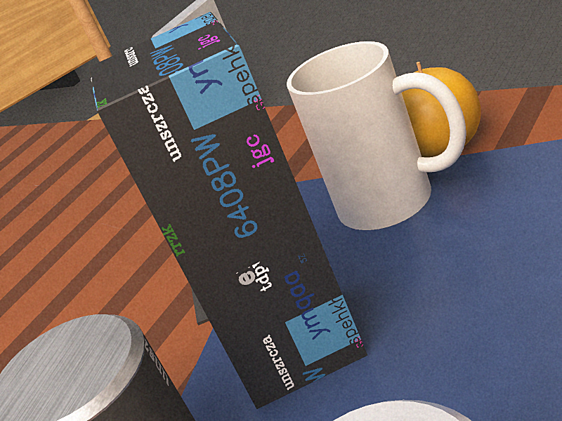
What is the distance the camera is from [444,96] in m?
0.500

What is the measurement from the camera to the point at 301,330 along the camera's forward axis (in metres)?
0.428

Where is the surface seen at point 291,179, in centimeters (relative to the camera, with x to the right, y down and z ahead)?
(0.5, -1.5, 38.8)

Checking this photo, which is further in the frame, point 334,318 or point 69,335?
point 334,318

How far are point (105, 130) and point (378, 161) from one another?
1.464ft

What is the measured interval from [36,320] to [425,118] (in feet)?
1.049

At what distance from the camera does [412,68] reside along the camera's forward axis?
2.394 m

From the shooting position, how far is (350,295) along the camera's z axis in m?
0.497

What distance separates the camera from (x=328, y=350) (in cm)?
43.9

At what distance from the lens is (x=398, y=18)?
9.041 ft

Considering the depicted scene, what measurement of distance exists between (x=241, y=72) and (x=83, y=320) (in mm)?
133

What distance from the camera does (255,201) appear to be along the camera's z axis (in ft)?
1.273

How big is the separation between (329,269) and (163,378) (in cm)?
10.7

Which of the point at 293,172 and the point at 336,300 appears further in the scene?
the point at 293,172

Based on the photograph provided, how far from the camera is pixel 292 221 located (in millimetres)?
398

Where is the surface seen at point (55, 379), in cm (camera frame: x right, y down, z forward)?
(-9.5, 7.1, 34.1)
